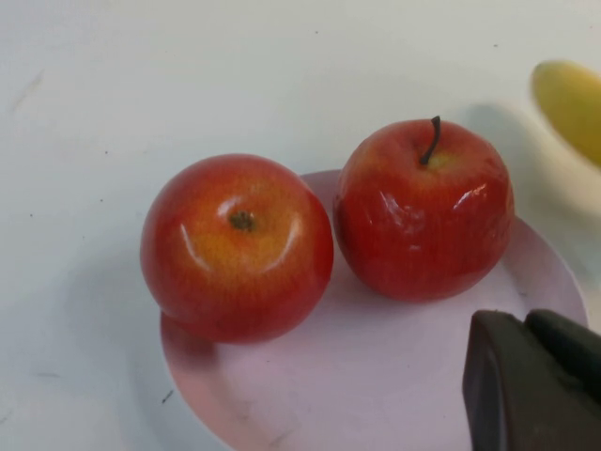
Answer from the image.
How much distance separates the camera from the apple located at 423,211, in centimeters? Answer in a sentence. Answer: Seen from the camera, the apple located at 423,211 lies at a depth of 18.0 cm.
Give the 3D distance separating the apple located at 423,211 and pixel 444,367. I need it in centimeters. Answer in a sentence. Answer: The estimated distance from pixel 444,367 to the apple located at 423,211 is 6.4 cm.
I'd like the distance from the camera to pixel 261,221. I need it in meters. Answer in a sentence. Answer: Looking through the camera, pixel 261,221 is about 0.172 m away.
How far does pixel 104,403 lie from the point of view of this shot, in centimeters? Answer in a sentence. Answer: Seen from the camera, pixel 104,403 lies at a depth of 20.4 cm.
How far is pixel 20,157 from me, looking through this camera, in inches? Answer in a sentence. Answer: Measured from the camera, pixel 20,157 is 11.3 in away.
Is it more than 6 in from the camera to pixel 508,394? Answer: nope
